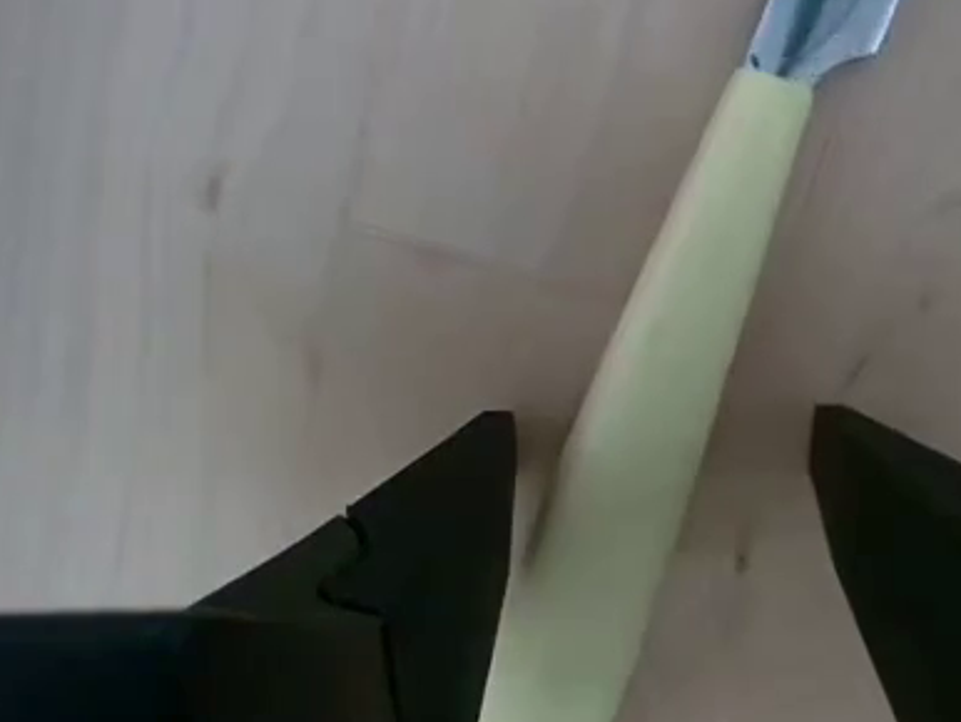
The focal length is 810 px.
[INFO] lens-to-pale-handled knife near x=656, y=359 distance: 11 cm
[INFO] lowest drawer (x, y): no lowest drawer in this image
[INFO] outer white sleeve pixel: not in frame
